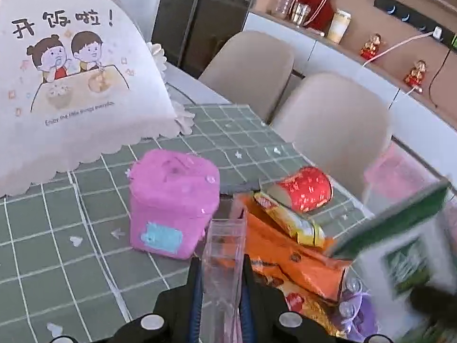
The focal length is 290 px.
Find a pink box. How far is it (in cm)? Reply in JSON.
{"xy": [173, 188], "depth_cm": 26.2}
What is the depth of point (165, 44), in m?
1.813
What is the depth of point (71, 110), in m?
0.368
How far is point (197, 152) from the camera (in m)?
0.483
